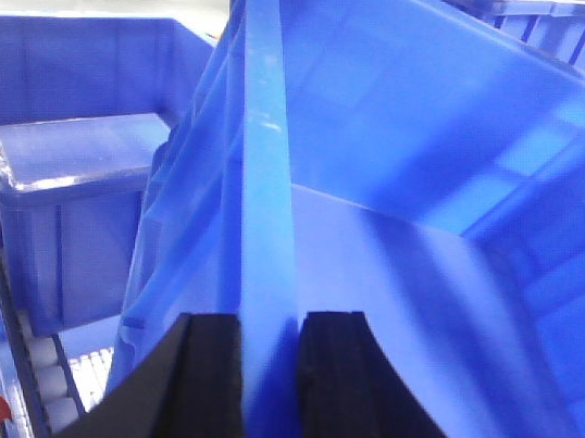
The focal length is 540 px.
Could you check which is nearer to the camera, the point at [26, 217] or the point at [187, 83]? Use a full sentence.
Looking at the point at [26, 217] and the point at [187, 83], the camera sits closer to the point at [26, 217].
Depth of the point at [278, 178] from the viewer? (Unit: cm) Use a full sentence.
The point at [278, 178] lies at roughly 13.2 cm from the camera.
What is the distance between the camera and the point at [270, 250]? (Unit: cm) Use a full sentence.
Measured from the camera, the point at [270, 250] is 11.7 cm away.
Depth of the point at [386, 151] from the viewer? (Unit: cm) Use a full sentence.
The picture puts the point at [386, 151] at a depth of 38.1 cm.
What's the range from the camera to the point at [28, 138]? (Unit: cm) Tell me briefly.
The scene depth at the point at [28, 138] is 73.3 cm.
depth from camera for the point at [515, 318]
(Unit: cm) Tell me briefly.
The point at [515, 318] sits 42.3 cm from the camera.
